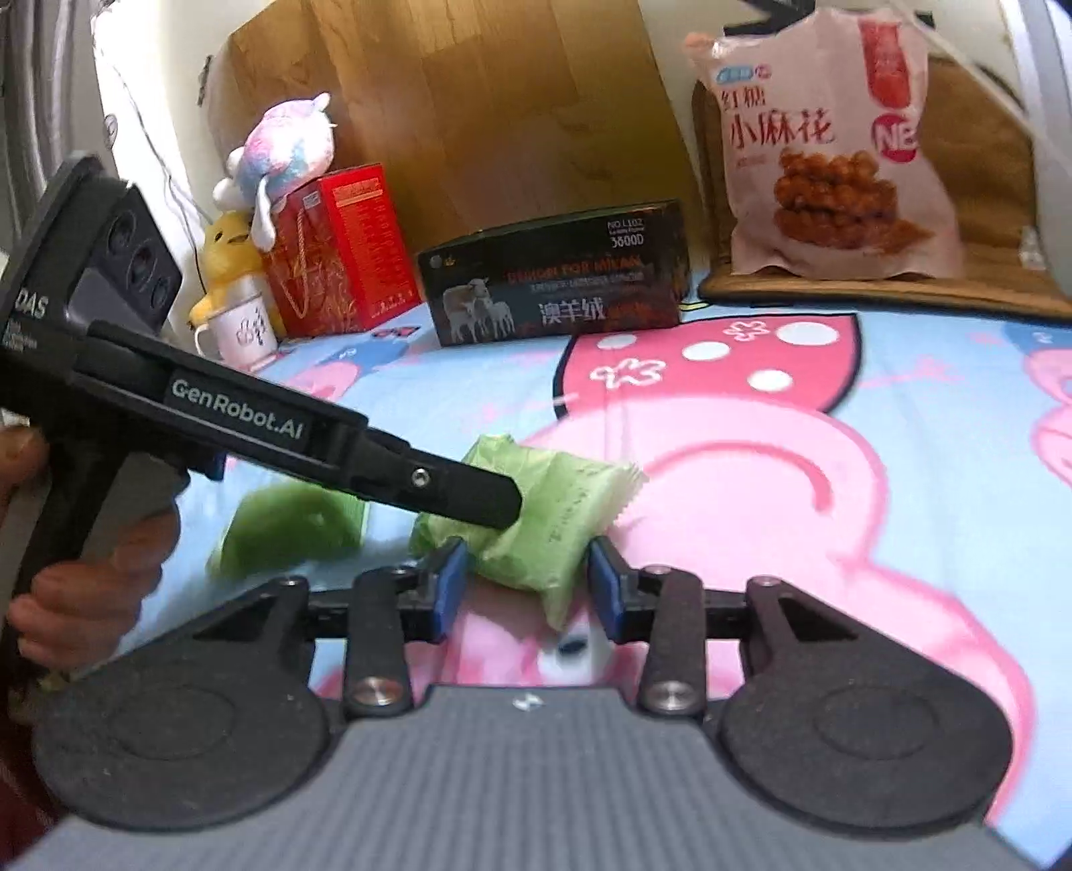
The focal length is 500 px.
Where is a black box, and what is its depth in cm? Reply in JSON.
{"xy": [604, 270], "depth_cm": 32.3}
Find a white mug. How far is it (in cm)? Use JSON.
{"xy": [243, 333], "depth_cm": 56.7}
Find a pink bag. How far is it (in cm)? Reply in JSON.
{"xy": [831, 185], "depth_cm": 29.3}
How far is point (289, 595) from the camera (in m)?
0.08
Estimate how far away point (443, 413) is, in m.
0.29
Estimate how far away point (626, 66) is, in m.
0.38
